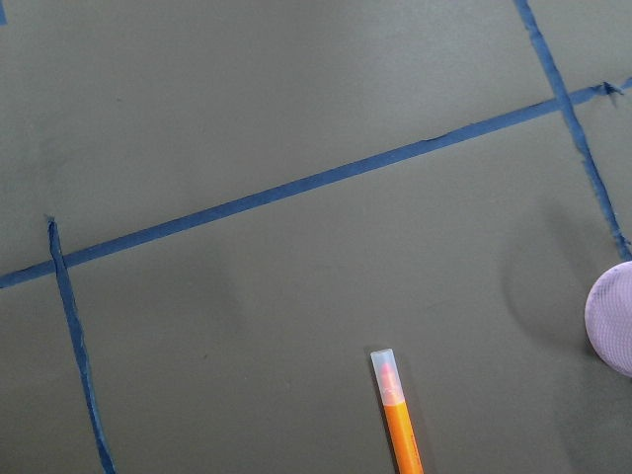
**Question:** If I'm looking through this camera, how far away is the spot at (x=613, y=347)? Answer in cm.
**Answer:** I'd estimate 30.0 cm.

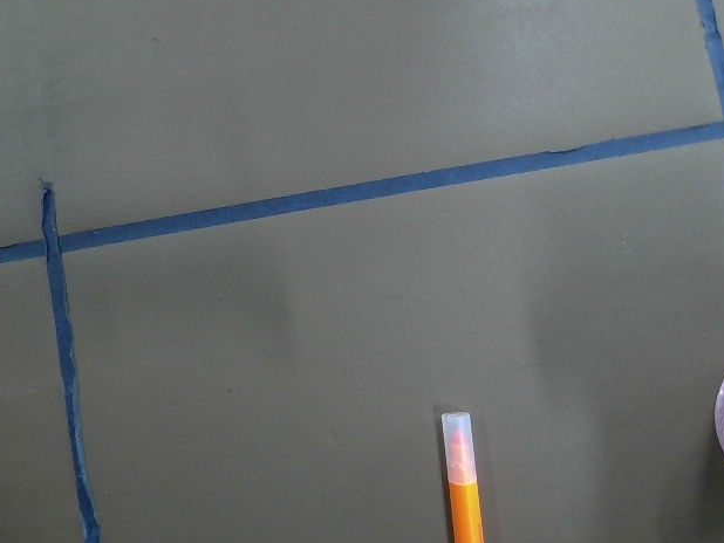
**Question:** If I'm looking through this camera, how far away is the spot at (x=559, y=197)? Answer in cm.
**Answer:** I'd estimate 31.3 cm.

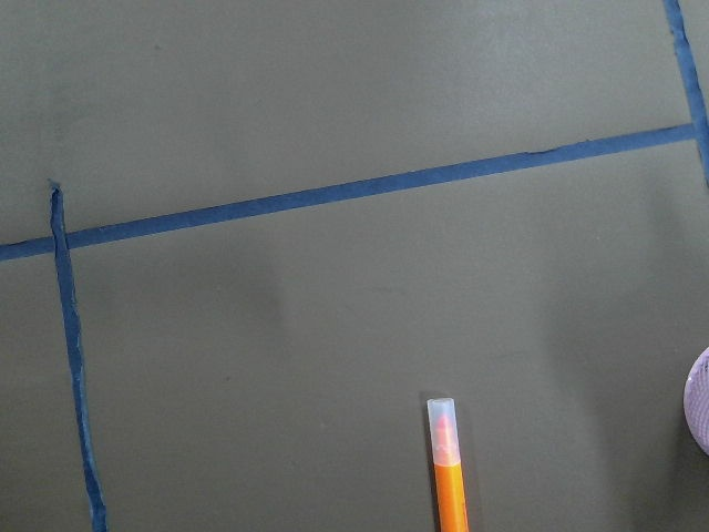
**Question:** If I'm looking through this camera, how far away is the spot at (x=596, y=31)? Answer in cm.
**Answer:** I'd estimate 32.2 cm.

